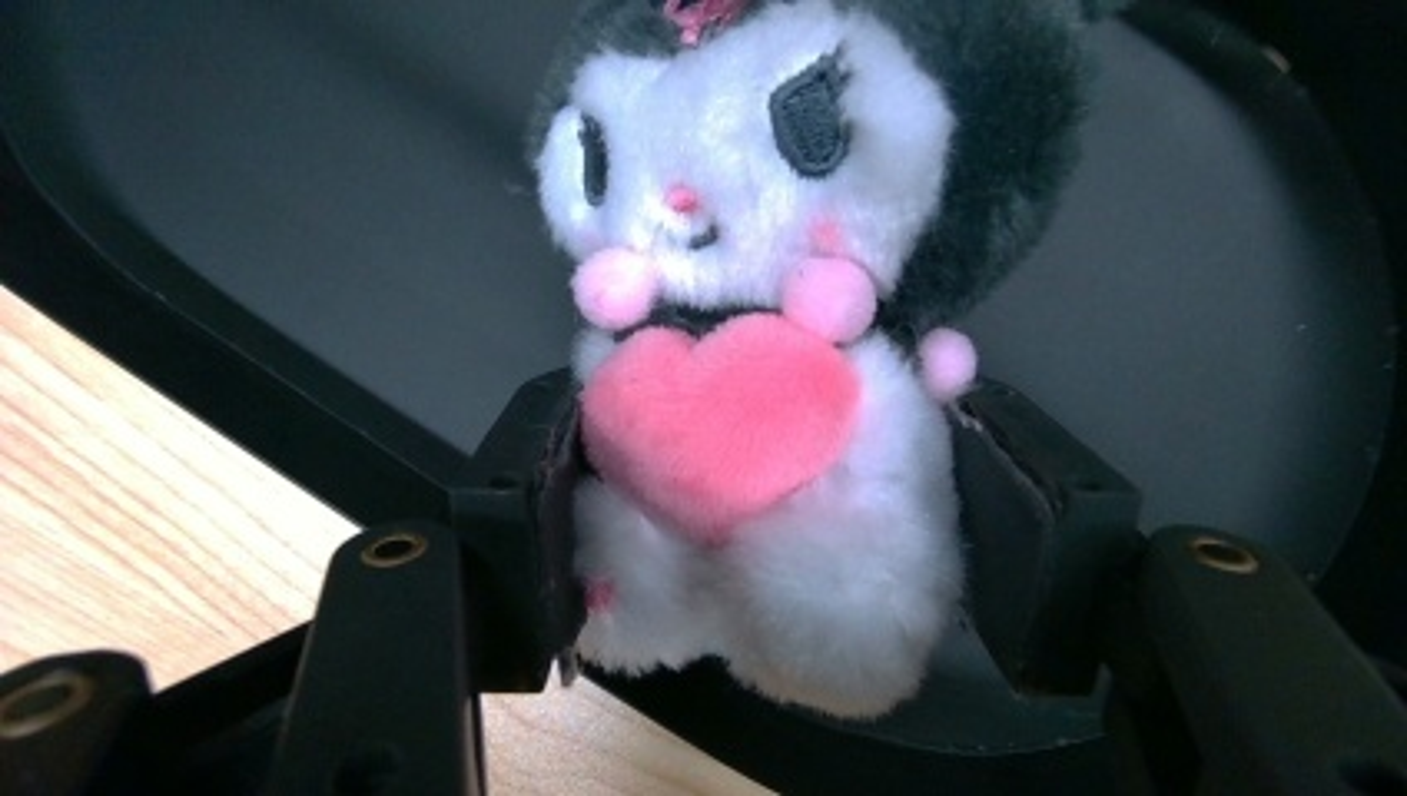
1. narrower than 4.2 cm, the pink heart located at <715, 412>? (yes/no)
yes
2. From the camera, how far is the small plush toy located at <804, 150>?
7.2 cm
